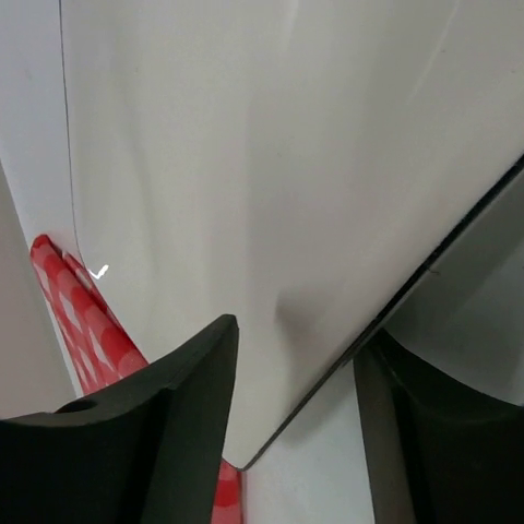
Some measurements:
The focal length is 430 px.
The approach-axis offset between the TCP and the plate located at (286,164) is 4 centimetres.
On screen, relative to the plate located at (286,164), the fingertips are lower.
